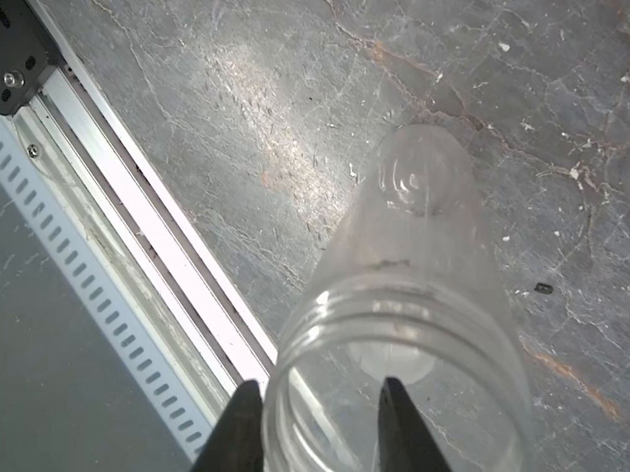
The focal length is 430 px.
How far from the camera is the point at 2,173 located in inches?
13.42

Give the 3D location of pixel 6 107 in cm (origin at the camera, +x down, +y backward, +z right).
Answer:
(-9.0, -30.9, -22.8)

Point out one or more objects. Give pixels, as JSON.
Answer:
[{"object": "clear empty jar", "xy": [409, 278]}]

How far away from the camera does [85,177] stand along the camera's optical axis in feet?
1.05

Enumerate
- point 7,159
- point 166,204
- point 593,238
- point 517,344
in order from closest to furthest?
point 593,238
point 517,344
point 166,204
point 7,159

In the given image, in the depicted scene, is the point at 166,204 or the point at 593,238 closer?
the point at 593,238

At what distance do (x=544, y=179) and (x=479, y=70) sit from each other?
6.5 cm

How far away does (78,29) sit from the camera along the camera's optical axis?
280 millimetres

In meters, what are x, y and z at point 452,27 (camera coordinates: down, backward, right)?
(-0.104, -0.212, 0.073)

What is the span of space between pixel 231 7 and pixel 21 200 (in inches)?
9.17

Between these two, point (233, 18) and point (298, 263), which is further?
point (298, 263)

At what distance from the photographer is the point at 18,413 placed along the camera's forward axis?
1.397ft

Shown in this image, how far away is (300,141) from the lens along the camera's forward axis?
25.9 cm

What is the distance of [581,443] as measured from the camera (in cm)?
26.9

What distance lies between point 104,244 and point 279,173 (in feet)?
0.52

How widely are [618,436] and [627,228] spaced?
118 mm

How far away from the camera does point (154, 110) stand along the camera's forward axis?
28.2 centimetres

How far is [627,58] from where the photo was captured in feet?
0.64
